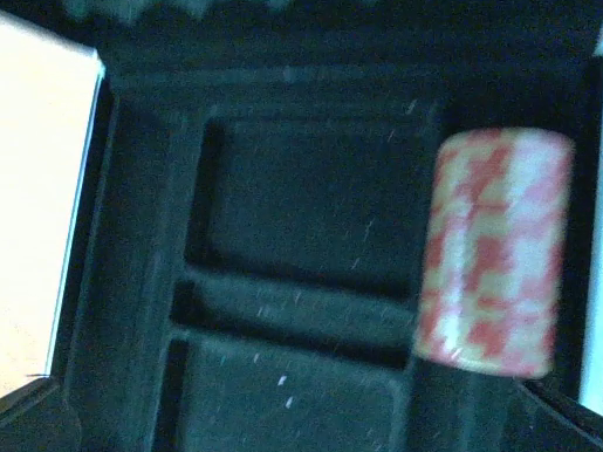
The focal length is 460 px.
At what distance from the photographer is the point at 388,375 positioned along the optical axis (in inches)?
6.33

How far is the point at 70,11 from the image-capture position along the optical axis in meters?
0.183

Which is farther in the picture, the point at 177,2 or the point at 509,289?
the point at 177,2

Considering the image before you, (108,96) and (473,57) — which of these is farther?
(108,96)

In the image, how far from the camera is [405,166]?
17.0cm

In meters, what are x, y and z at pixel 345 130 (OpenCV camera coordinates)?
(0.017, -0.037, 0.180)

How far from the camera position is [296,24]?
17.3 cm

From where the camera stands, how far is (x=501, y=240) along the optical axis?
0.132 m

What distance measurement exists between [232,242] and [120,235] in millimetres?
54

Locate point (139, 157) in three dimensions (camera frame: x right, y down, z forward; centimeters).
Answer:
(-7.2, -3.1, 20.3)

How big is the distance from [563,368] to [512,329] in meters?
0.023

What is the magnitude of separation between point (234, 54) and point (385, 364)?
13.4 centimetres

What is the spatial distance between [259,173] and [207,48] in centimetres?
5.6

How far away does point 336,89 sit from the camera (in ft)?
0.579

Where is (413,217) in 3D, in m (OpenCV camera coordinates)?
(0.040, -0.003, 0.165)

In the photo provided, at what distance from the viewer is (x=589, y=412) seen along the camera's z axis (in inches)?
2.98

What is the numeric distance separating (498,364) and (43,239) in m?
0.231

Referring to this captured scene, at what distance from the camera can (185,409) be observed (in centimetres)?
18.3

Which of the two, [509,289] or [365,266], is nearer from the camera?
[509,289]

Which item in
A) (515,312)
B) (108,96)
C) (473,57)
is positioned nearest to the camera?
(515,312)

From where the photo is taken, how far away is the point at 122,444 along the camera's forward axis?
186mm

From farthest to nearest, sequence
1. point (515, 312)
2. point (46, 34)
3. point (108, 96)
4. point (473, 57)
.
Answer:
point (108, 96), point (46, 34), point (473, 57), point (515, 312)
